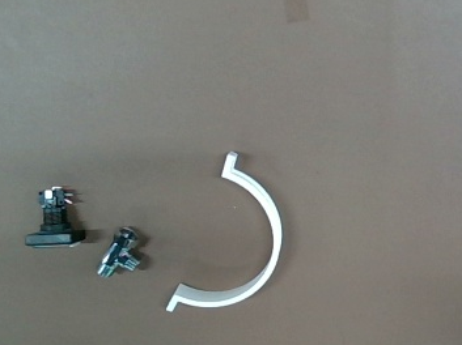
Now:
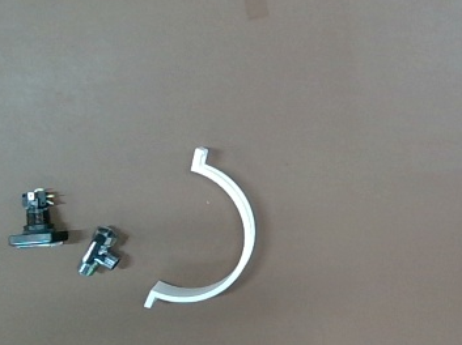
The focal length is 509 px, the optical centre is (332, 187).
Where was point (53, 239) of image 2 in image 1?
[72, 240]
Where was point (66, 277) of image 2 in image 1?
[84, 278]
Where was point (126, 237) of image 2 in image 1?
[148, 238]
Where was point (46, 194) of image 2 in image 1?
[64, 192]
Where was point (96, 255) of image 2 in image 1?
[116, 256]
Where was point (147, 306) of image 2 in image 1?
[169, 309]
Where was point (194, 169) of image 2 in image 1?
[223, 175]
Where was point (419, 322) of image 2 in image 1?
[437, 329]
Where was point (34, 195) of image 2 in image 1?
[52, 193]
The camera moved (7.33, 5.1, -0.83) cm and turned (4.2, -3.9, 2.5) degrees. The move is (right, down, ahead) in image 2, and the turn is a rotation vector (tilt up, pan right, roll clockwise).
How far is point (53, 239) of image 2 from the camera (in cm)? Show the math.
Match in image 1: (72, 240)
Lens distortion: small
Corrected for the turn = (72, 240) rotated by (-4.2, 3.9, -2.5) degrees = (115, 286)
Parallax in x = 115 − 53 = 62 px
Pixels from centre = 115 − 332 = -217 px
Depth = (focal length × move right − pixels from centre × move ahead) / parallax = (509 × 7.33 − (-217) × (-0.83)) / 62 = (3730.97 − 180.11) / 62 = 3550.86 / 62 = 57.3 cm
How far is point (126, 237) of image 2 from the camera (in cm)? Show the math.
Match in image 1: (148, 238)
Lens distortion: small
Corrected for the turn = (148, 238) rotated by (-4.2, 3.9, -2.5) degrees = (188, 282)
Parallax in x = 188 − 126 = 62 px
Pixels from centre = 188 − 332 = -144 px
Depth = (focal length × move right − pixels from centre × move ahead) / parallax = (509 × 7.33 − (-144) × (-0.83)) / 62 = (3730.97 − 119.52) / 62 = 3611.45 / 62 = 58.2 cm
